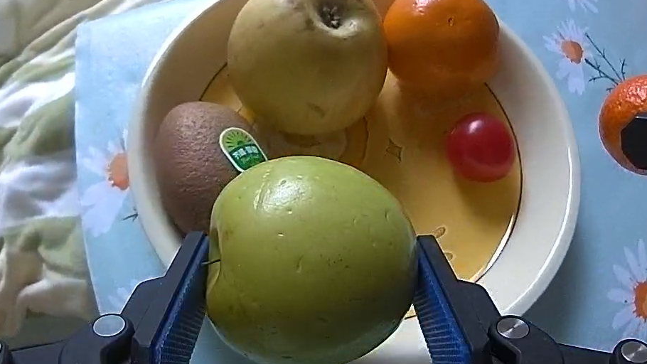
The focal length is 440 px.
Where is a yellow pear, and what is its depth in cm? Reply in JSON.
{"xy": [307, 50], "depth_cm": 16.1}
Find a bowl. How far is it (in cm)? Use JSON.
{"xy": [550, 138], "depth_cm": 18.8}
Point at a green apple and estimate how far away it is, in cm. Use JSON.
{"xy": [312, 260], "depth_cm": 8.4}
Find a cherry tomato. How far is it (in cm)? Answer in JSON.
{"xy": [479, 147], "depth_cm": 18.1}
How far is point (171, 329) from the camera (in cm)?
7.8
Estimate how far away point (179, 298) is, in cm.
8.6
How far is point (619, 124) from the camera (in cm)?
11.9
